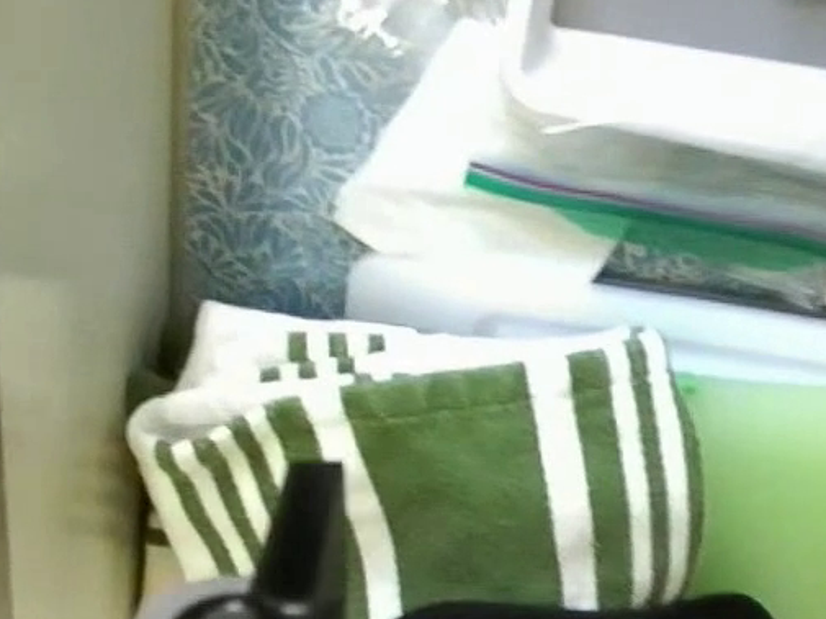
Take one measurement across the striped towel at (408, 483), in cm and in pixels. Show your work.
Physical size ~ 16.9 cm
Edges: (140, 467), (698, 502)
Size in pixels = sqrt((698 - 140)**2 + (502 - 467)**2) = 559 px
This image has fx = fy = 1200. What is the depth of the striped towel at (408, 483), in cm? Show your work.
Depth = focal length * physical size / size in pixels = 1200 * 16.9 / 559 = 36.3 cm
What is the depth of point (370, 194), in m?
0.417
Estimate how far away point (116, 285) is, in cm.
35.1
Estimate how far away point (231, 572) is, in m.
0.393
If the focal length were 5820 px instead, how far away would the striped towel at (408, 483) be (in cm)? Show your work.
Depth = focal length * physical size / size in pixels = 5820 * 16.9 / 559 = 176.0 cm
